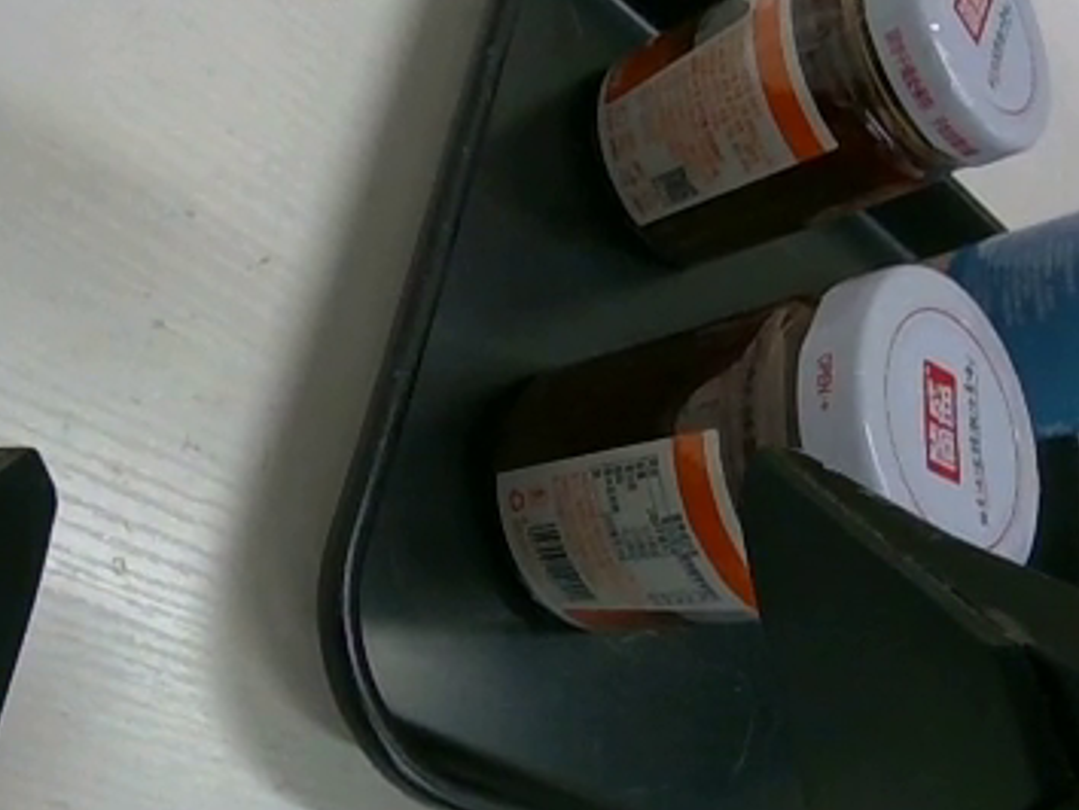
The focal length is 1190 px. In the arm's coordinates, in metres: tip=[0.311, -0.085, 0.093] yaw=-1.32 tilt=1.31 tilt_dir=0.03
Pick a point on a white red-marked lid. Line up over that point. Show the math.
White red-marked lid: pixel (909, 388)
Going straight down, the gripper lands at: (110, 558)
Offset right in the picture ≈ 0.098 m
Offset up in the picture ≈ 0.027 m
Picture right, in the arm's axes = (cos(yaw), sin(yaw)) = (cos(-1.32), sin(-1.32)) = (0.248, -0.969)
Picture up, in the arm's axes = (-sin(yaw), cos(yaw)) = (0.969, 0.248)
Move = offset right · picture right + offset up · picture up = 0.098 · (0.248, -0.969) + 0.027 · (0.969, 0.248) = (0.050, -0.088) m
New position = tip + move = (0.311, -0.085) + (0.050, -0.088) = (0.361, -0.173) m
Distance to move = √(0.050² + (-0.088)²) = 0.101 m
Lined up before the move (within 0.02 m)? 0.101 ≥ 0.02, so no
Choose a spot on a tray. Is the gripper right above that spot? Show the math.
Tray: pixel (629, 750)
Going straight down, the gripper lands at: (110, 558)
Offset right in the picture ≈ 0.130 m
Offset up in the picture ≈ -0.030 m
Picture right, in the arm's axes = (cos(yaw), sin(yaw)) = (cos(-1.32), sin(-1.32)) = (0.248, -0.969)
Picture up, in the arm's axes = (-sin(yaw), cos(yaw)) = (0.969, 0.248)
Move = offset right · picture right + offset up · picture up = 0.130 · (0.248, -0.969) + (-0.030) · (0.969, 0.248) = (0.003, -0.133) m
New position = tip + move = (0.311, -0.085) + (0.003, -0.133) = (0.314, -0.218) m
Distance to move = √(0.003² + (-0.133)²) = 0.133 m
Lined up (within 0.02 m)? 0.133 ≥ 0.02, so no
